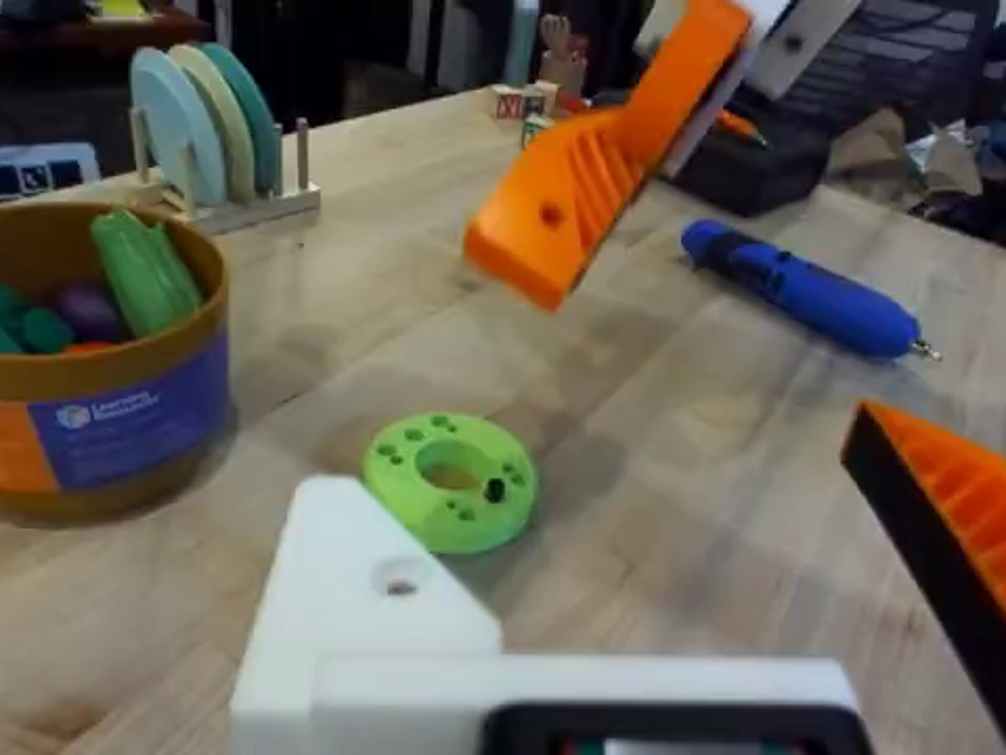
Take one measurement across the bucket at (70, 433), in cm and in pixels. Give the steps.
Real size ≈ 15.6 cm
Edges: (42, 204), (48, 520)
Size in pixels = √((48 − 42)² + (520 − 204)²) = 316 px
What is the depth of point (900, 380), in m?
0.576
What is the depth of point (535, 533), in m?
0.385
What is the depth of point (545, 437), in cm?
44.8
